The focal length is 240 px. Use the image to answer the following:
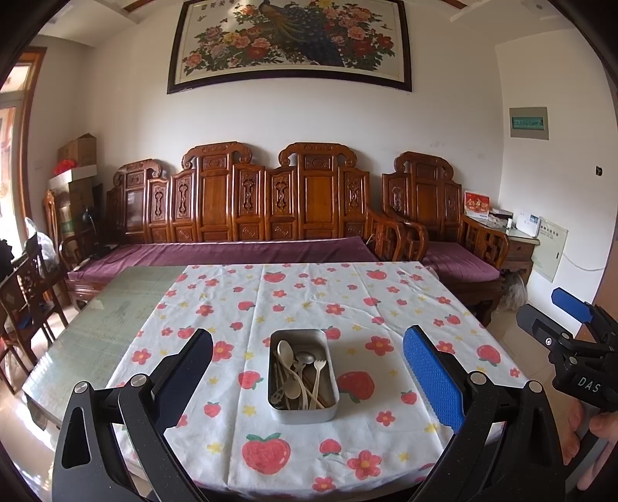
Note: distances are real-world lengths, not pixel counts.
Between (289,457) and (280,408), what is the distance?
0.325ft

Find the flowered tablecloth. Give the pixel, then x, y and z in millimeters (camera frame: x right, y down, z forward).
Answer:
[309,301], at (3, 118, 716)

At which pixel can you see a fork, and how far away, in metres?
(319, 366), 0.457 metres

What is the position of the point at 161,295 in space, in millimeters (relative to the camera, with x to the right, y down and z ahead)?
(-511, 114, 707)

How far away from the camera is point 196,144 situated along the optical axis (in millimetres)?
1406

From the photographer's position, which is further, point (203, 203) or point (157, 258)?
point (203, 203)

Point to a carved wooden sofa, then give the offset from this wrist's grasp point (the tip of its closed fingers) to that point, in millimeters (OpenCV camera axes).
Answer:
(270, 216), offset (-246, -336, 1399)

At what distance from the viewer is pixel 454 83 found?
49.22 inches

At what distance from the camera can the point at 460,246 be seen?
1.490m

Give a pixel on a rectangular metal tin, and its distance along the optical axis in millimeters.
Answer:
(325,412), 336 millimeters

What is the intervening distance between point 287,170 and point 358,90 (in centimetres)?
79.1

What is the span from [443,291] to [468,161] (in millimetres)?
1466

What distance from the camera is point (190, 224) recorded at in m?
1.502

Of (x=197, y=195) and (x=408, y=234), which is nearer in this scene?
(x=408, y=234)

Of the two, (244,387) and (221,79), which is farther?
(221,79)

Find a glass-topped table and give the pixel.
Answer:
[97, 321]

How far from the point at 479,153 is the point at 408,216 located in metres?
0.960

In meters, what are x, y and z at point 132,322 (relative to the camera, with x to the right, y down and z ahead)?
(-0.536, 0.181, 0.561)

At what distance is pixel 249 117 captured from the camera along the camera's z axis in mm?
1368

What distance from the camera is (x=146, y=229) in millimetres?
1484

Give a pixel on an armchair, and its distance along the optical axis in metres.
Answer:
(444, 232), 1.595 metres

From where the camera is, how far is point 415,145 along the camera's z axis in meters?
1.481

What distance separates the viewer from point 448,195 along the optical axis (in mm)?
1554
